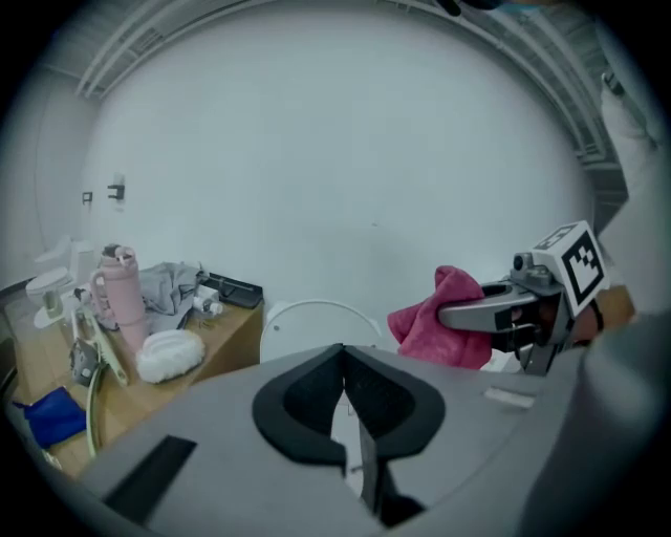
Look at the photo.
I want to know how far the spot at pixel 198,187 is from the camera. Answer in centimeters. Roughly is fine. 56 centimeters.
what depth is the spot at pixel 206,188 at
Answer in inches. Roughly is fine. 22 inches.
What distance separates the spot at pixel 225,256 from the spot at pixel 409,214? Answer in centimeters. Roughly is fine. 80 centimeters.
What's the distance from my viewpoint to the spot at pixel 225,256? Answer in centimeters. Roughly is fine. 63 centimeters.
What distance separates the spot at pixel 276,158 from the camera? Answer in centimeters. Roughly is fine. 53 centimeters.
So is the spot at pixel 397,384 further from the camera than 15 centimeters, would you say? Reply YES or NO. NO.
